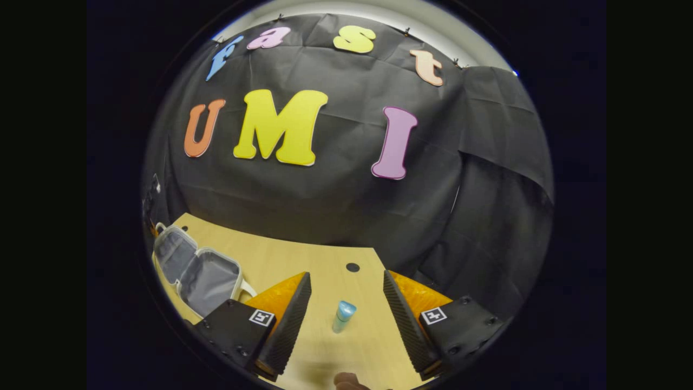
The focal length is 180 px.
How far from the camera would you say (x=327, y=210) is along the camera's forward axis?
732 mm

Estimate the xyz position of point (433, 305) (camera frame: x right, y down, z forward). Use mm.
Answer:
(56, 66, 84)

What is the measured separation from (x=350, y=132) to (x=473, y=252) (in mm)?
904

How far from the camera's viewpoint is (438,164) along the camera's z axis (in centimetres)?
74.9

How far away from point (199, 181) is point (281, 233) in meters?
0.473

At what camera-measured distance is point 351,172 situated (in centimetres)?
67.2

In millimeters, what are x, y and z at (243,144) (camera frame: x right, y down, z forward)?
(-389, -295, 567)

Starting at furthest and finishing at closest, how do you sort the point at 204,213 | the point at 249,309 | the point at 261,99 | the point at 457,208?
the point at 457,208 > the point at 204,213 > the point at 261,99 > the point at 249,309

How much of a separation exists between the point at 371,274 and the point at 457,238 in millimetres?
560

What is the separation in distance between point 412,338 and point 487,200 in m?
0.940

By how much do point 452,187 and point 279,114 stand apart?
2.949ft

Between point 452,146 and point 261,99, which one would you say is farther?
point 452,146

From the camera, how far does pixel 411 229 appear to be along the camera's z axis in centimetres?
85.6

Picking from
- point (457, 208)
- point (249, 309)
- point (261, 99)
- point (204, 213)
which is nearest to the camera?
point (249, 309)

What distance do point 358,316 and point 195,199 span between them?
861 millimetres

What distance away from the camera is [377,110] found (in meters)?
0.594

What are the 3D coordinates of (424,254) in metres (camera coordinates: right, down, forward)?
(0.485, 0.292, 0.963)

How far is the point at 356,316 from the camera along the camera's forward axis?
447 mm

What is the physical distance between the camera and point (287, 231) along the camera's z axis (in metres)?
0.746

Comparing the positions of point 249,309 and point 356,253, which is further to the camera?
point 356,253

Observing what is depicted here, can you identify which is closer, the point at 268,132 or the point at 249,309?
the point at 249,309

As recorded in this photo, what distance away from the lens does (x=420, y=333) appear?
6.0 cm

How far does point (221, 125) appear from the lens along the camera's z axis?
0.526 meters
